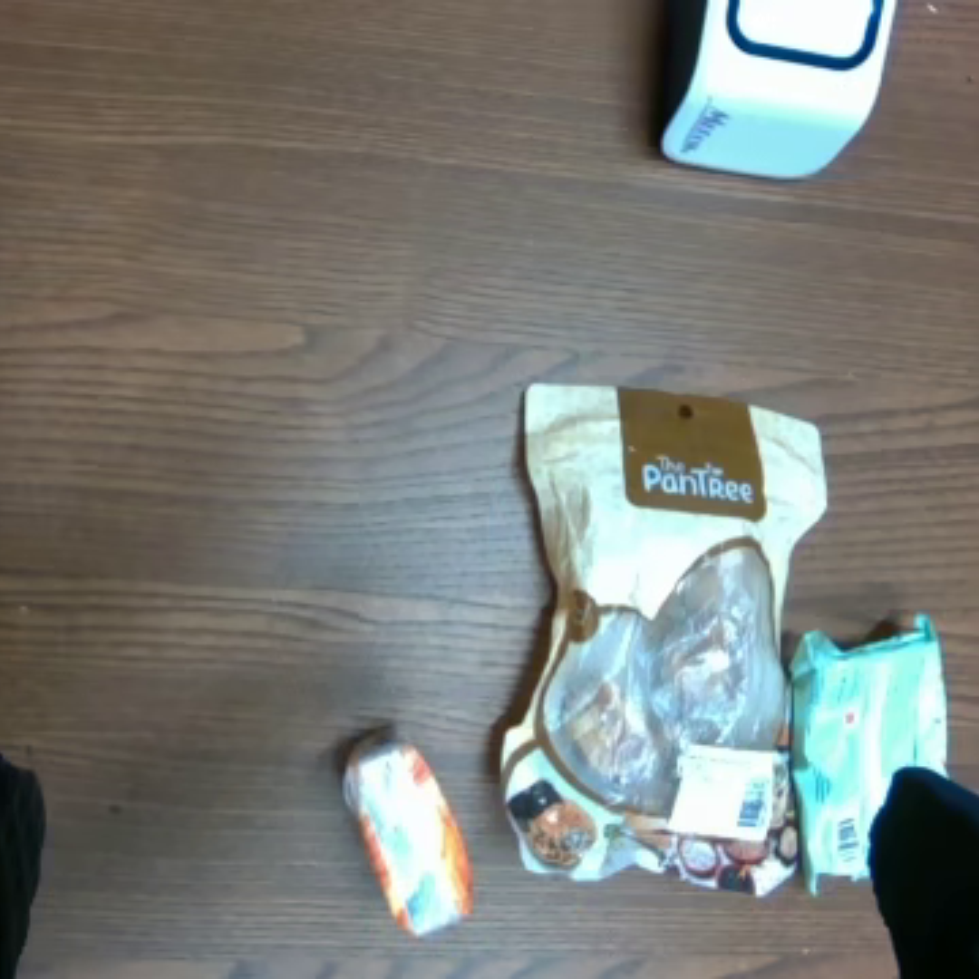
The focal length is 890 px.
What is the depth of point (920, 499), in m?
0.455
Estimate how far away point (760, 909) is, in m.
0.420
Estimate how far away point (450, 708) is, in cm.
40.8
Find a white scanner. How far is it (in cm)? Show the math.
Position in the image: (773, 85)
Edge pixels: (662, 89), (879, 89)
Size in pixels = 879 − 662 = 217 px
Actual size ≈ 9.9 cm
Distance from the camera = focal length × actual size ÷ size in pixels = 890 × 9.9 ÷ 217 = 40.6 cm
